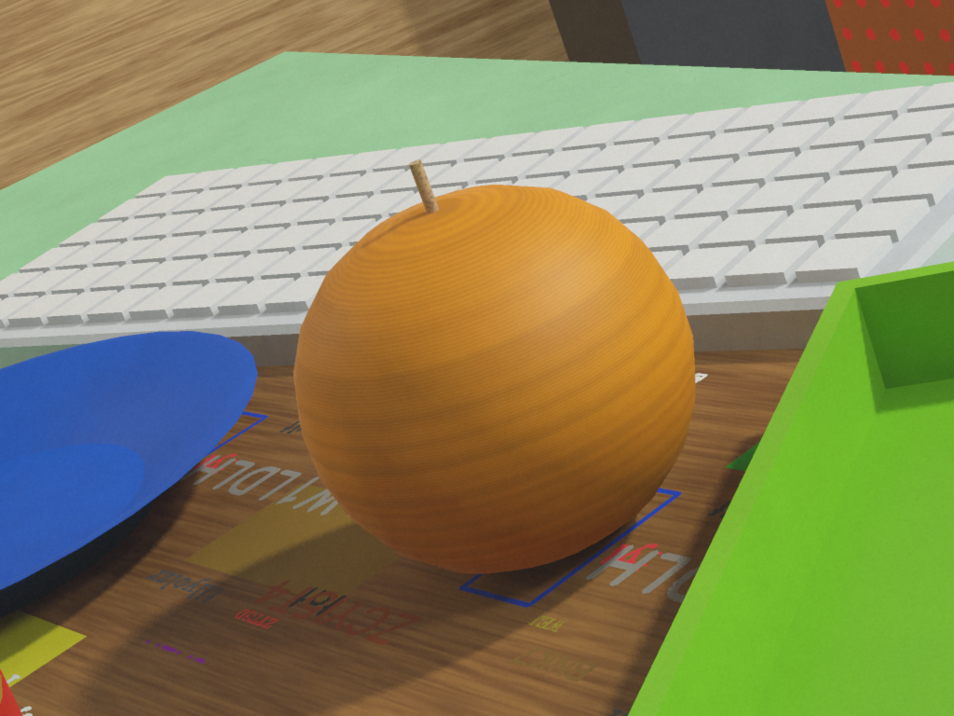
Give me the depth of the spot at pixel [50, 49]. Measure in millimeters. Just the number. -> 3164
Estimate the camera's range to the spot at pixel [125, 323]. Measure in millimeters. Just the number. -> 645
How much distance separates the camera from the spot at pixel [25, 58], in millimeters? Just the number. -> 3155
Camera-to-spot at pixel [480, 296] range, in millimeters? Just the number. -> 400
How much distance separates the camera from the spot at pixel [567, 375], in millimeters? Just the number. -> 399
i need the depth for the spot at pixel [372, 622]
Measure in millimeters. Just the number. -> 441
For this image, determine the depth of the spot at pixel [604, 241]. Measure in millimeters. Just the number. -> 414
